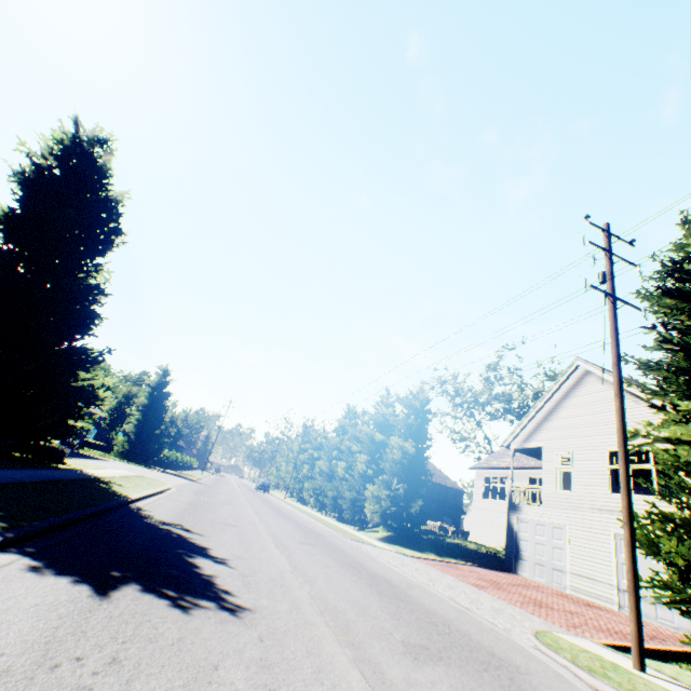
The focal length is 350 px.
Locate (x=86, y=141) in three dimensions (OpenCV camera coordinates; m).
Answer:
(-12.23, -9.63, 16.34)

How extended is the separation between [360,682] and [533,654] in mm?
4713

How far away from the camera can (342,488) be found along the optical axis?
2772 cm

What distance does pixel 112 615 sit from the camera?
348 cm

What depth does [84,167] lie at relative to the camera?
15.5 metres

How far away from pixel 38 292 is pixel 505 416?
164ft

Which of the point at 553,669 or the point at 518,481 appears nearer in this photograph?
the point at 553,669

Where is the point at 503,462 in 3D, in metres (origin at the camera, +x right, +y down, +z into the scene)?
(13.39, 9.92, 29.25)

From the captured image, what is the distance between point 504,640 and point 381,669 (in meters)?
4.21

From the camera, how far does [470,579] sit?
14.5 meters

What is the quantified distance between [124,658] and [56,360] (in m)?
14.0

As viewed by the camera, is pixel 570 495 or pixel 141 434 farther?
pixel 141 434

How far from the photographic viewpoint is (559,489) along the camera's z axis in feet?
61.6

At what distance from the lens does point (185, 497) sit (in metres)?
16.1

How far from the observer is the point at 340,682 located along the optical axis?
341cm

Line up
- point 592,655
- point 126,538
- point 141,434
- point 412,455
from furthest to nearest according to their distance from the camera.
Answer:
point 141,434
point 412,455
point 592,655
point 126,538

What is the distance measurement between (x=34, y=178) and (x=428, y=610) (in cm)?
2101

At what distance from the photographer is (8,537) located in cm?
450

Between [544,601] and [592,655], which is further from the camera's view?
[544,601]

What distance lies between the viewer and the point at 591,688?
17.7 feet

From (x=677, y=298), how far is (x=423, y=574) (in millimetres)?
11712

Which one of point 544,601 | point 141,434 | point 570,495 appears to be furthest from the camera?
point 141,434

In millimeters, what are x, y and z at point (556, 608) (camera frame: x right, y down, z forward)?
(7341, 9143, 12016)
